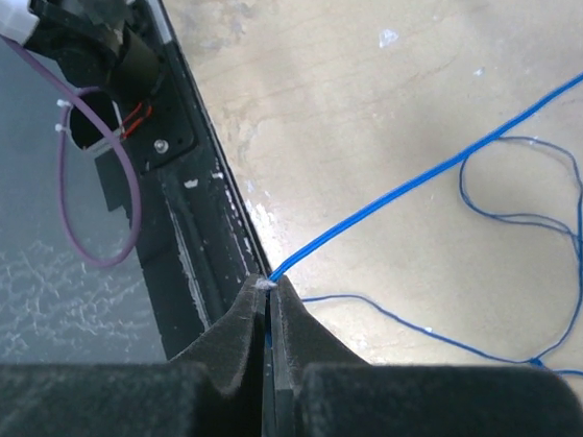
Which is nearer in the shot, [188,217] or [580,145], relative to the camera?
[580,145]

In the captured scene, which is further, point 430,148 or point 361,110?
point 361,110

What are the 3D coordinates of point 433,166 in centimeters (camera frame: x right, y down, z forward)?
(11.4, -4.2, 37.2)

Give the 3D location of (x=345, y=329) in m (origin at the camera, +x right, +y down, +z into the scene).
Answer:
(0.043, 0.089, 0.365)

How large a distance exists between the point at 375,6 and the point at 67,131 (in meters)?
0.348

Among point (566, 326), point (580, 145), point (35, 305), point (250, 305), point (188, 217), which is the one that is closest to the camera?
point (250, 305)

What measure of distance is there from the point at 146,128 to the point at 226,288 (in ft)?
0.615

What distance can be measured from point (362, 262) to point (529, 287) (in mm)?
122

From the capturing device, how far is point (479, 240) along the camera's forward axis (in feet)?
1.143

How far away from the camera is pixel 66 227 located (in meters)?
0.466

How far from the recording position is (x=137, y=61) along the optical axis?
42.2cm

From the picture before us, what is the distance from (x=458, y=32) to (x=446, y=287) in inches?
8.39

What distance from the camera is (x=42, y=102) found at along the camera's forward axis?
1.710 ft

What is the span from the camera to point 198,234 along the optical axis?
0.421 metres

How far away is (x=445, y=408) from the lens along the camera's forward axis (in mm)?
32

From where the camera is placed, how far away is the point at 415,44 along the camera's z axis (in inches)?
15.73

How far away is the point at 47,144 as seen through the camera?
1.654 ft
